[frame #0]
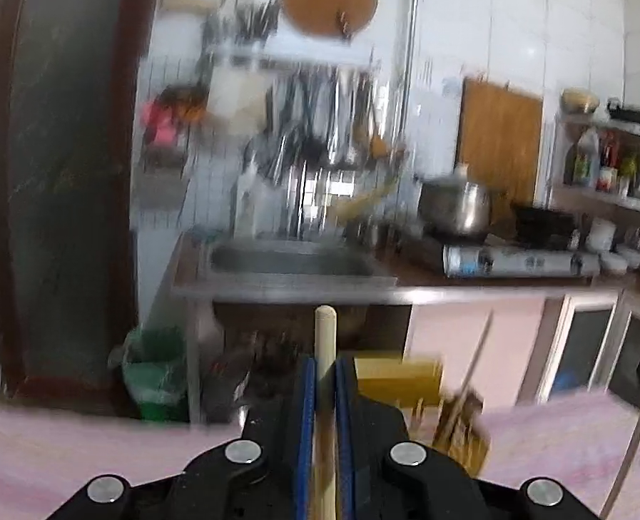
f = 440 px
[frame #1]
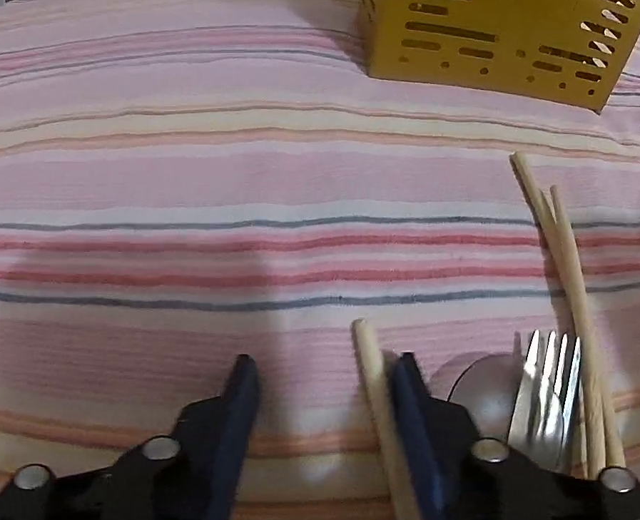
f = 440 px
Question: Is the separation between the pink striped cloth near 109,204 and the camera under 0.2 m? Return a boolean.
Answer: True

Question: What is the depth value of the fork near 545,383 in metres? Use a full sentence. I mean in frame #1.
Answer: The scene depth at the fork near 545,383 is 0.12 m.

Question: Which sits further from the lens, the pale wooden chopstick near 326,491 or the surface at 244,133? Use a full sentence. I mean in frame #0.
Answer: Of the surface at 244,133 and the pale wooden chopstick near 326,491, the camera is farther from the surface at 244,133.

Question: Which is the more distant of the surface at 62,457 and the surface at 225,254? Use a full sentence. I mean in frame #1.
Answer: When the surface at 62,457 and the surface at 225,254 are compared by camera distance, the farther is the surface at 225,254.

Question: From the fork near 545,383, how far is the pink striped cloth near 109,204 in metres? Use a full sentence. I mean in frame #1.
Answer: The Euclidean distance from the fork near 545,383 to the pink striped cloth near 109,204 measures 0.16 m.

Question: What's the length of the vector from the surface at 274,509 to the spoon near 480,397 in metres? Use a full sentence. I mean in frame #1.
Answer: Going straight from the surface at 274,509 to the spoon near 480,397 covers 0.06 m.

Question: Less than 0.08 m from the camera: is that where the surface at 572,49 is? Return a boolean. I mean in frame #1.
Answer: False

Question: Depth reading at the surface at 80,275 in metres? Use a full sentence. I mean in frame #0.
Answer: Looking through the camera, the surface at 80,275 is about 1.48 m away.

